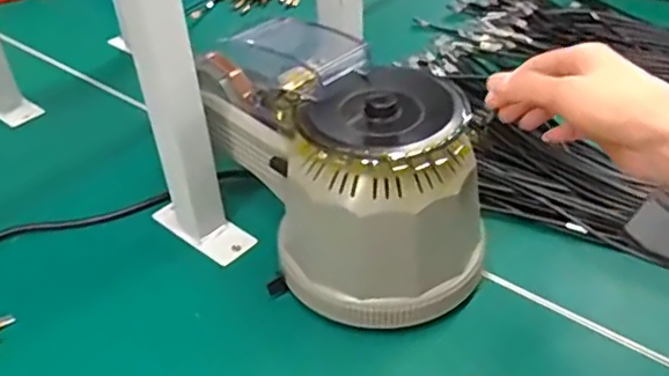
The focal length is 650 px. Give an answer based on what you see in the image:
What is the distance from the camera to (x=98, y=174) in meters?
0.642

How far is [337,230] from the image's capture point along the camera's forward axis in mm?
459

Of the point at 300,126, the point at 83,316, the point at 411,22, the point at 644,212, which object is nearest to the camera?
the point at 644,212

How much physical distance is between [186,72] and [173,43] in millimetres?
26

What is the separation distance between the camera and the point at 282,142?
49.3 cm

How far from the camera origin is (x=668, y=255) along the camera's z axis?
327 mm

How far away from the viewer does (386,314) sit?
1.508ft

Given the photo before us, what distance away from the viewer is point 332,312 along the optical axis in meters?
0.470

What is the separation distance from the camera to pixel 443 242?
0.449 metres

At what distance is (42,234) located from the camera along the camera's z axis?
0.580 meters

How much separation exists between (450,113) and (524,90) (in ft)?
0.195

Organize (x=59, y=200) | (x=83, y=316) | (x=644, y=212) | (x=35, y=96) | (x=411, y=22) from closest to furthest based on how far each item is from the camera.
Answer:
(x=644, y=212) < (x=83, y=316) < (x=59, y=200) < (x=35, y=96) < (x=411, y=22)

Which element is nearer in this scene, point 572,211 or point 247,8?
point 572,211

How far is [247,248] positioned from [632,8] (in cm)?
67.5

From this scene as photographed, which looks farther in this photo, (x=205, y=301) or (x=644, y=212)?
(x=205, y=301)

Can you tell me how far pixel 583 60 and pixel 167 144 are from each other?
11.89 inches

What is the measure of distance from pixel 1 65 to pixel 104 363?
16.02 inches

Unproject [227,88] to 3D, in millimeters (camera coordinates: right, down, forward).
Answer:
(-91, -85, 559)

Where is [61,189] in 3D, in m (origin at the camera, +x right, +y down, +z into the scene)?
(-0.263, 0.001, 0.633)

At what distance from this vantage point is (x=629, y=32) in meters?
0.782

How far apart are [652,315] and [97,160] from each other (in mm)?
528

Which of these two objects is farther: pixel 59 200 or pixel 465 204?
pixel 59 200

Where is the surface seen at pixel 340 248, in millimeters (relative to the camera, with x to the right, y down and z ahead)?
(5, 43, 459)
